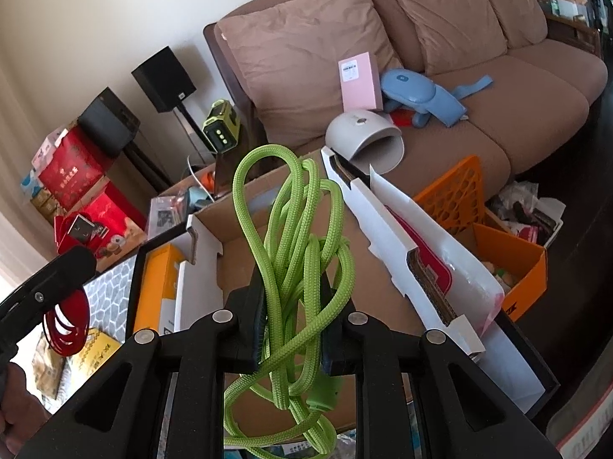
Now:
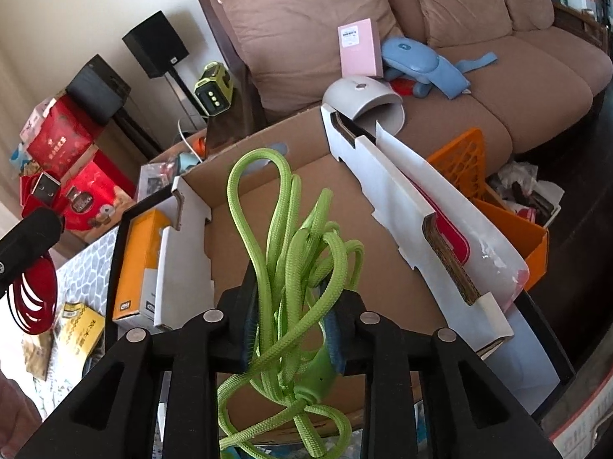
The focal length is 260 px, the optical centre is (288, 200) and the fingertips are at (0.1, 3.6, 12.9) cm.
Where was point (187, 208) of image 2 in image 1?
[201, 244]
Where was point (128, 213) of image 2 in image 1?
[144, 247]
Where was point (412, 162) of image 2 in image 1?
[400, 201]
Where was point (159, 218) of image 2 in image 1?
[174, 253]
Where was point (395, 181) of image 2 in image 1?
[383, 220]
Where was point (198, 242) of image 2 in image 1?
[211, 274]
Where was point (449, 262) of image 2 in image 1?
[431, 290]
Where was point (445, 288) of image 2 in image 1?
[429, 312]
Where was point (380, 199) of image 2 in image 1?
[374, 234]
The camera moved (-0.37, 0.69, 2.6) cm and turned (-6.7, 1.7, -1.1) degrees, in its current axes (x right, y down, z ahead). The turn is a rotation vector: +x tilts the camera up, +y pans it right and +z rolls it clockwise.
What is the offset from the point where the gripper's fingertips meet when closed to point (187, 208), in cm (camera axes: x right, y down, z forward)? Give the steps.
In image 1: (201, 244)
Lens distortion: small
With the camera's turn undone = (201, 244) rotated by (6.7, -1.7, 1.1) degrees = (193, 212)
Disparity in x = 193 - 187 = 6 px, too small to triangulate
Depth by eye ≈ 25.2 cm
Right of the camera ≈ -10.3 cm
Down from the camera ≈ 0.8 cm
From the fingertips = (right, down, depth) - fingertips = (-10.3, 0.8, 25.2) - (0.1, 3.6, 12.9) = (-10.4, -2.8, 12.3) cm
Is that point where the fingertips would close? no
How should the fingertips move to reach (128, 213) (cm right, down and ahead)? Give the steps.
In image 1: (144, 247)
Lens distortion: too large to triangulate
Depth by eye ≈ 27.2 cm
Right of the camera ≈ -19.4 cm
Down from the camera ≈ 1.5 cm
From the fingertips = (right, down, depth) - fingertips = (-19.4, 1.5, 27.2) - (0.1, 3.6, 12.9) = (-19.5, -2.1, 14.3) cm
Is that point where the fingertips would close? no
